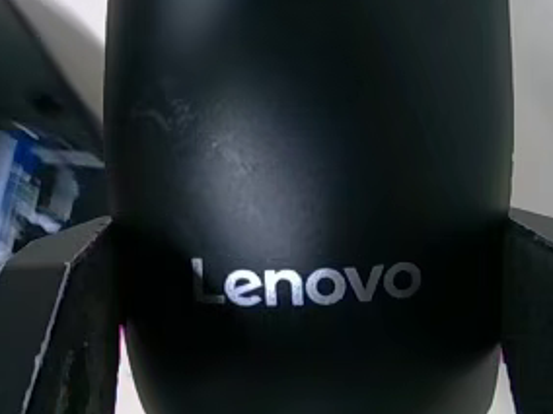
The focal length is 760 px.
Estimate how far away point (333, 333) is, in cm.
8.2
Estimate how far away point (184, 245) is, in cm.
8.7
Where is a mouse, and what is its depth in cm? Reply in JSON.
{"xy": [312, 67], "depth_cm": 8.5}
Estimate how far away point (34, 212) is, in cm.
18.9
